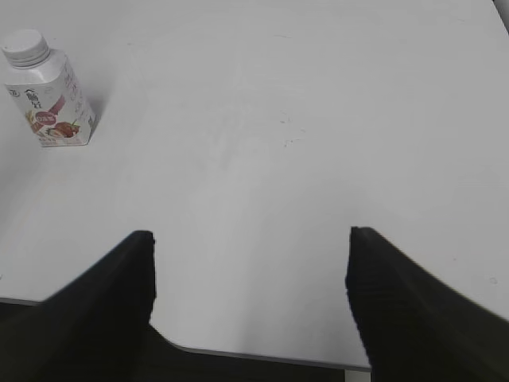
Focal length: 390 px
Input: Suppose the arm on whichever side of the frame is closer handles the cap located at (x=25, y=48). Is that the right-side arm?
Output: no
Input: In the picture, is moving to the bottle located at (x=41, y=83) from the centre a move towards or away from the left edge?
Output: towards
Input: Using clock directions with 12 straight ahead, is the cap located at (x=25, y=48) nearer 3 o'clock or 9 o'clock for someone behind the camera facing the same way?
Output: 9 o'clock
